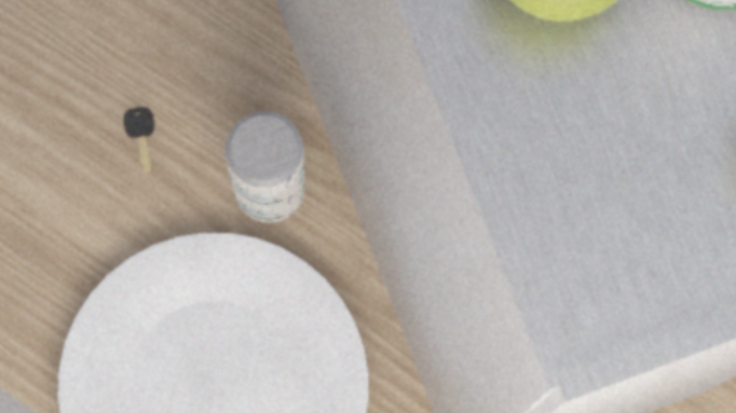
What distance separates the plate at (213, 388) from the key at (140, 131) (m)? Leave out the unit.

0.20

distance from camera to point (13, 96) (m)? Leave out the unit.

1.43

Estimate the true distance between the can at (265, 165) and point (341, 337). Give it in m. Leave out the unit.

0.16

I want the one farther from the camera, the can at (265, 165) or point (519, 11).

can at (265, 165)

